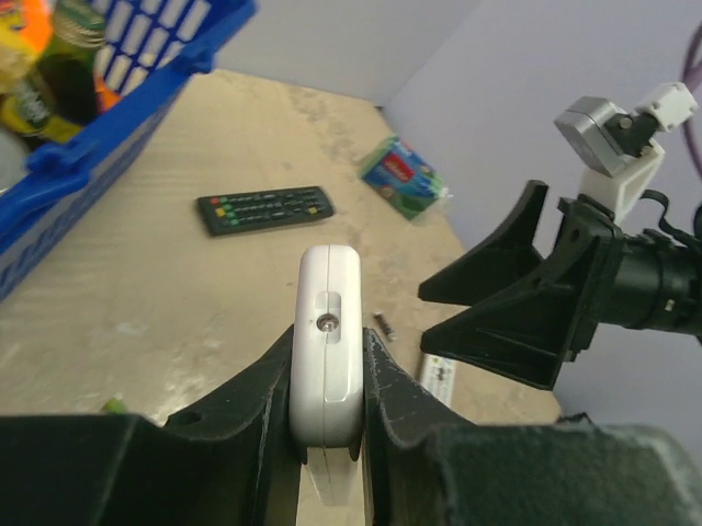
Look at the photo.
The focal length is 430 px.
Along the viewing direction, how far away is the spot at (500,199)? Tell me briefly.
Somewhere near 31.6 in.
Along the viewing direction, how far away is the spot at (37,135)? Tell me briefly.
Somewhere near 10.8 in.
Along the viewing direction, how far away is the spot at (204,359)? Tell me briefly.
Somewhere near 15.1 in.
Along the viewing direction, how far away is the spot at (156,256)? Tell me briefly.
Somewhere near 15.9 in.
Along the viewing direction, how far away is the spot at (49,287)? Tell me briefly.
Somewhere near 13.1 in.
Along the viewing direction, how far away is the spot at (151,182)? Tell me briefly.
Somewhere near 17.5 in.
i need the depth for the spot at (420,102)
Tell me briefly.
Looks like 34.9 in.
The spot at (420,102) and the spot at (37,135): distance? Tell me briefly.
approx 29.3 in
